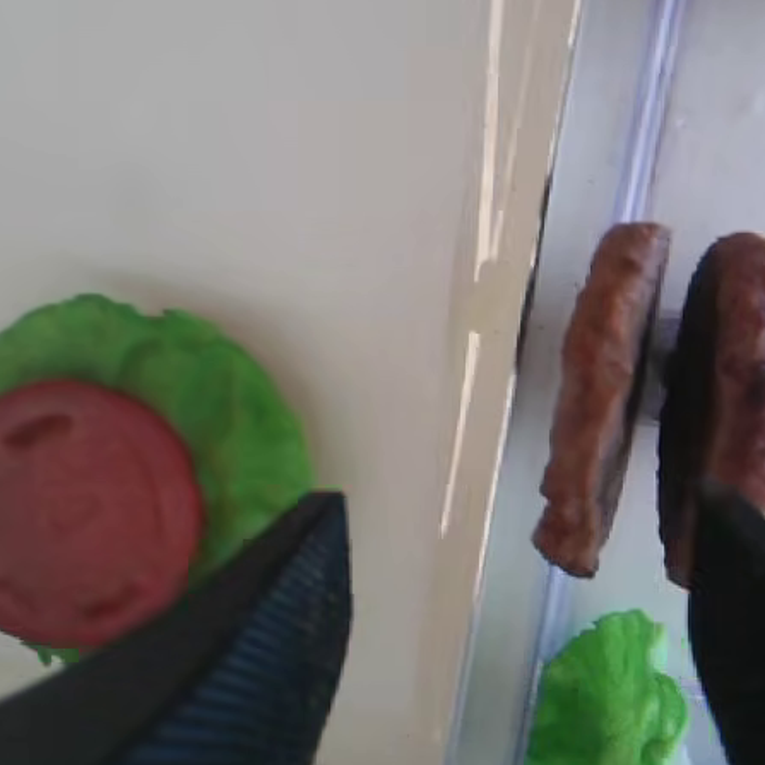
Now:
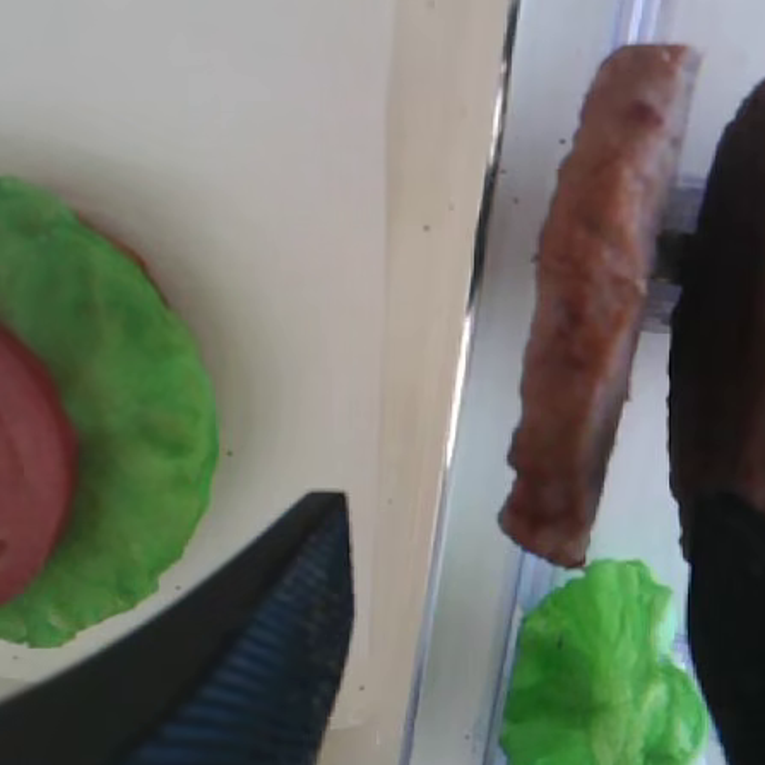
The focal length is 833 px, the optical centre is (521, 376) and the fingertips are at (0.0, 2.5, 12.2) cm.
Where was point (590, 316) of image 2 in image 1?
[596, 386]
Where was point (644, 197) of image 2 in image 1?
[630, 314]
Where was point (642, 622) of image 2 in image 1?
[641, 652]
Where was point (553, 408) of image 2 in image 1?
[573, 444]
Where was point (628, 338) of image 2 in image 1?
[622, 402]
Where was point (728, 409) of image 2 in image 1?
[693, 455]
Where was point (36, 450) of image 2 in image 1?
[175, 511]
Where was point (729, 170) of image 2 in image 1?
[693, 303]
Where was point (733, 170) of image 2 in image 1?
[695, 302]
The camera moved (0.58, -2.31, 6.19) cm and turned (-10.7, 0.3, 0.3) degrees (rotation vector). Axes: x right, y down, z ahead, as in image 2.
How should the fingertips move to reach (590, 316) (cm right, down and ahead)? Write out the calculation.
In image 1: (596, 386)
Lens distortion: small
Without the rotation = (596, 386) rotated by (10.7, -0.3, -0.3) degrees = (592, 229)
Parallax in y = 229 - 316 = -87 px
Pixels from centre = 229 - 376 = -147 px
Depth = (focal length * move down - pixels from centre * move ahead) / parallax = (833 * (-2.31) - (-147) * 6.19) / (-87) = (-1924.23 - (-909.93)) / (-87) = -1014.3 / (-87) = 11.7 cm
Right of the camera = (x - centre x) * depth / focal length = (590 - 521) * 11.7 / 833 = 1.0 cm
Down from the camera = (y - centre y) * depth / focal length = (316 - 376) * 11.7 / 833 = -0.8 cm
From the fingertips = (right, down, depth) - fingertips = (1.0, -0.8, 11.7) - (0.0, 2.5, 12.2) = (1.0, -3.3, -0.5) cm
Is that point where the fingertips would close? no
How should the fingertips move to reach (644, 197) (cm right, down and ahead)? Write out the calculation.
In image 1: (630, 314)
Lens distortion: small
Without the rotation = (630, 314) rotated by (10.7, -0.3, -0.3) degrees = (628, 153)
Parallax in y = 153 - 197 = -44 px
Pixels from centre = 153 - 376 = -223 px
Depth = (focal length * move down - pixels from centre * move ahead) / parallax = (833 * (-2.31) - (-223) * 6.19) / (-44) = (-1924.23 - (-1380.37)) / (-44) = -543.86 / (-44) = 12.4 cm
Right of the camera = (x - centre x) * depth / focal length = (644 - 521) * 12.4 / 833 = 1.8 cm
Down from the camera = (y - centre y) * depth / focal length = (197 - 376) * 12.4 / 833 = -2.7 cm
From the fingertips = (right, down, depth) - fingertips = (1.8, -2.7, 12.4) - (0.0, 2.5, 12.2) = (1.8, -5.2, 0.2) cm
Is that point where the fingertips would close? no
